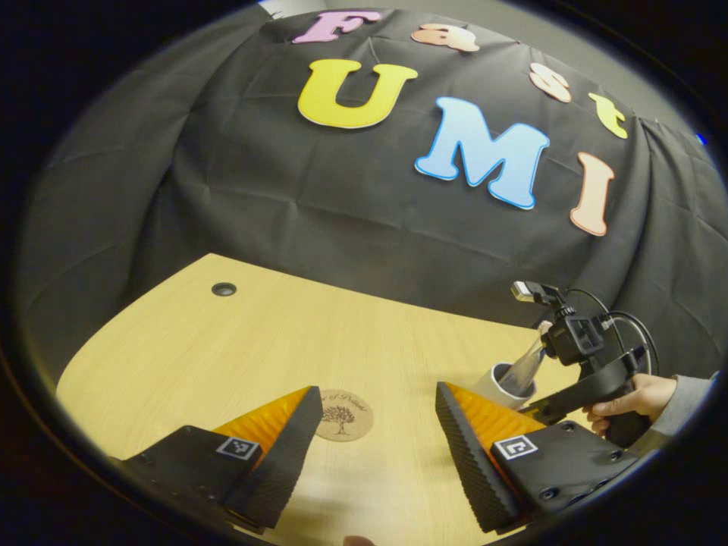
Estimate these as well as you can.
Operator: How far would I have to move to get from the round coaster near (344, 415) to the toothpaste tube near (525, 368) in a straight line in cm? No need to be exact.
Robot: 27
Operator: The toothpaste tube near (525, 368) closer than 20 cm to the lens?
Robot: No.
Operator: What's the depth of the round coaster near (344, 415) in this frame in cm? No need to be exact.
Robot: 28
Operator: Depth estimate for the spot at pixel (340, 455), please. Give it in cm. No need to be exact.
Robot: 22
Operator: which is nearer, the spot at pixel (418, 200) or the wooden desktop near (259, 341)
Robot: wooden desktop near (259, 341)
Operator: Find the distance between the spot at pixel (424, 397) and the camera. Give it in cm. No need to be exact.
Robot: 34
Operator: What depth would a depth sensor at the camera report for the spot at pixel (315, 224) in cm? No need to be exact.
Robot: 72
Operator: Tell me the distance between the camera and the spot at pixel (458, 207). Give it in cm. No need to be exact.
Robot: 66
